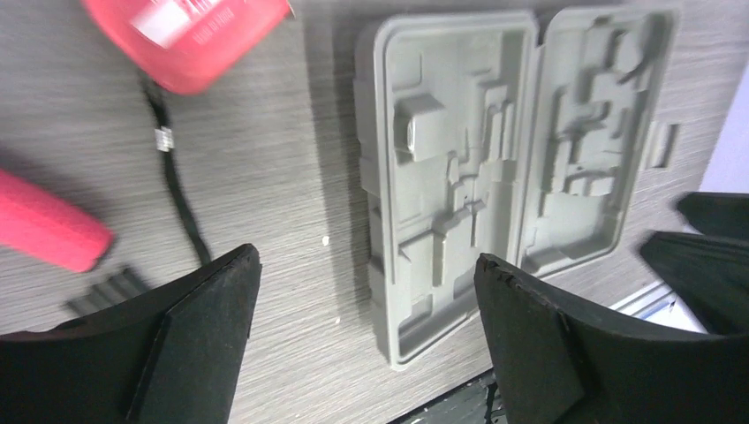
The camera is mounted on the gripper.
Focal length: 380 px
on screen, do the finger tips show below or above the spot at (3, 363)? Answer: above
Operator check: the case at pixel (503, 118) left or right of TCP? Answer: right
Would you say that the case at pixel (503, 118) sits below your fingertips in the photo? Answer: no
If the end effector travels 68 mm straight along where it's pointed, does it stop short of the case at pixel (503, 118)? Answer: yes
